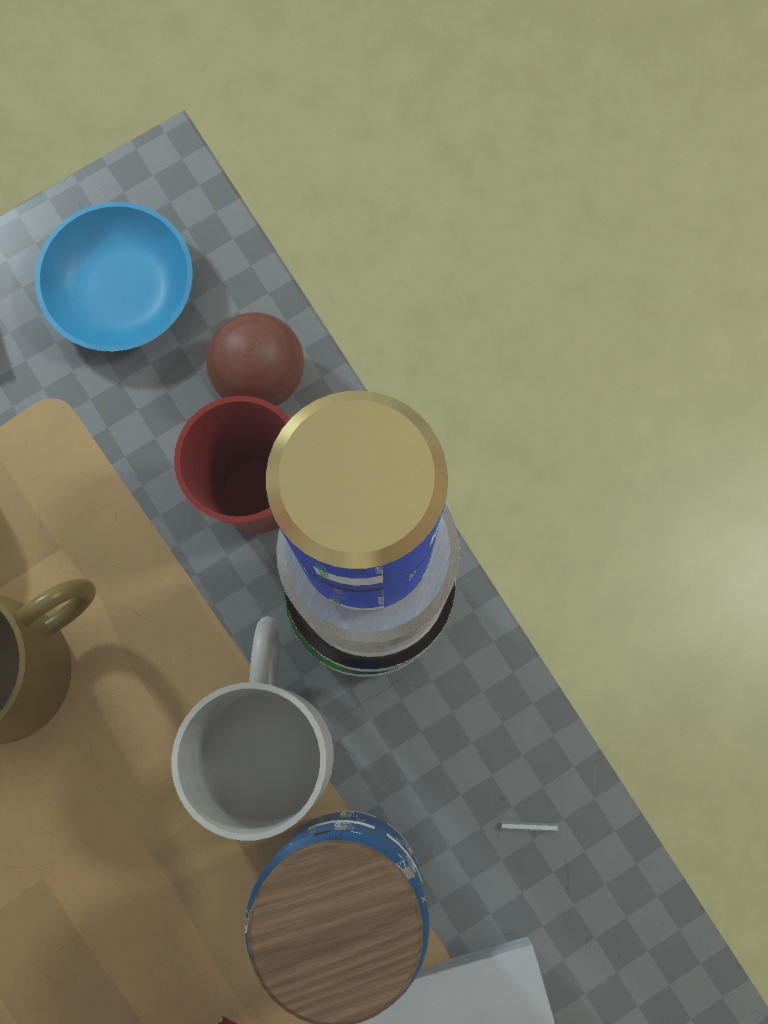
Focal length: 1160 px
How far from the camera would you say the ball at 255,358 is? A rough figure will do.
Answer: 65 cm.
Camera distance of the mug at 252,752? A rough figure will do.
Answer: 66 cm.
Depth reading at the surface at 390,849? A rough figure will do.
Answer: 53 cm.
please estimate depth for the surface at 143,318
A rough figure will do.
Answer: 70 cm.
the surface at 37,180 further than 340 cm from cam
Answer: No.
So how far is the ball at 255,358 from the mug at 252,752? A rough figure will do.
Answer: 22 cm.
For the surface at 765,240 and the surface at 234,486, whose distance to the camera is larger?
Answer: The surface at 765,240.
